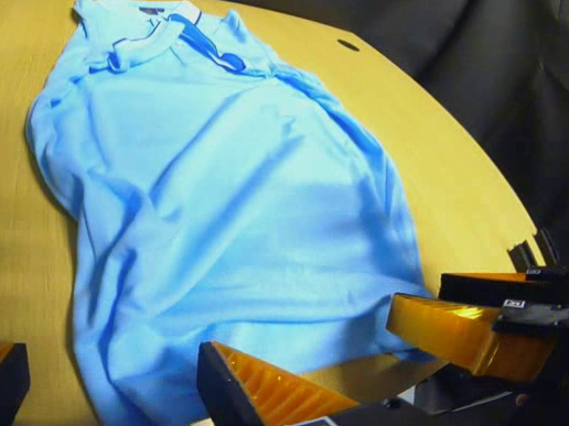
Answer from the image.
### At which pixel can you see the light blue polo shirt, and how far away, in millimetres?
(224, 208), 222 mm

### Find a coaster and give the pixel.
not in the image

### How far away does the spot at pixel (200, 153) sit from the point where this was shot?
243 mm

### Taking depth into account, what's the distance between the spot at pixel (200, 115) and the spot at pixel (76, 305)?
205 mm

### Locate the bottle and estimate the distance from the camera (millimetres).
not in the image

